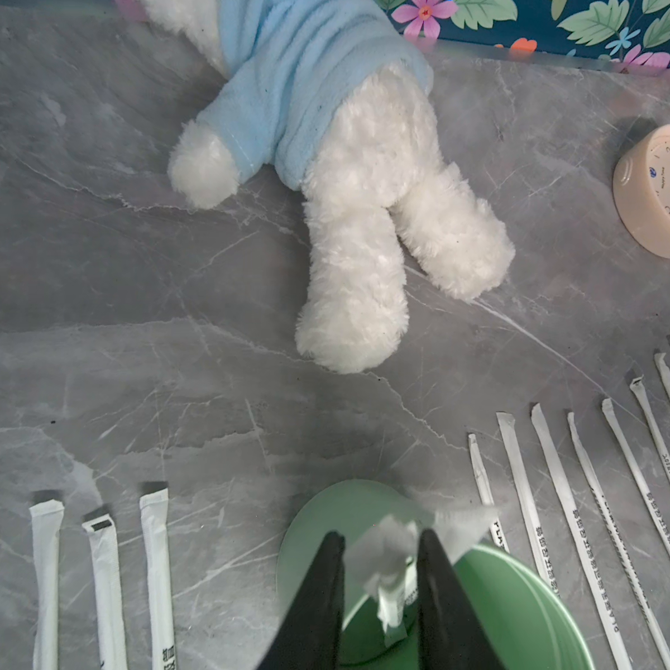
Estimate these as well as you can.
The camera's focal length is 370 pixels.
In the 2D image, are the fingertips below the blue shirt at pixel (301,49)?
yes
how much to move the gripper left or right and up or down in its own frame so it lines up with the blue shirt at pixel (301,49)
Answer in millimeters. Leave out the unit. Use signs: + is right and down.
[-47, -127]
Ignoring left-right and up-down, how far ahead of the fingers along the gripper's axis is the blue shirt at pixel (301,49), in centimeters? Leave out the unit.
19.1
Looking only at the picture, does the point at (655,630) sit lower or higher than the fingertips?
lower
